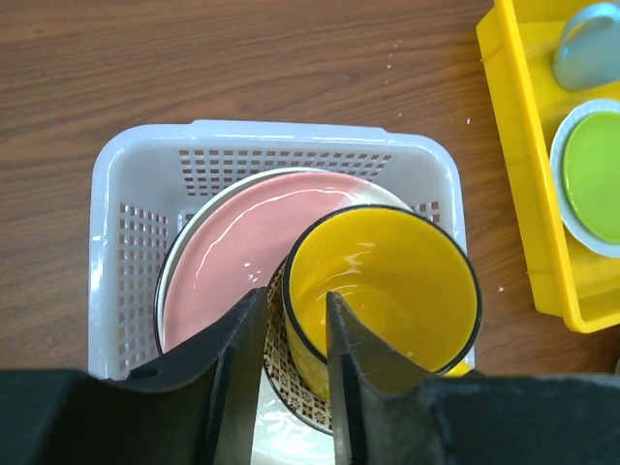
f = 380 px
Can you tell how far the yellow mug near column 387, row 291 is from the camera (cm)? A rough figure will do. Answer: roughly 22cm
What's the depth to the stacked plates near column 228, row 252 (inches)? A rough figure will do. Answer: roughly 10in
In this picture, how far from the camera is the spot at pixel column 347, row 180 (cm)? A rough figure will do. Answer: roughly 28cm
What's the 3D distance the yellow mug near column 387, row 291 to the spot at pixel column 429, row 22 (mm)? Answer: roughly 359mm
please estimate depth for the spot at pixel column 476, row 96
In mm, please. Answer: roughly 436mm
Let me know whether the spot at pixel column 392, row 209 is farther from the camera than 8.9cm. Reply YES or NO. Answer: YES
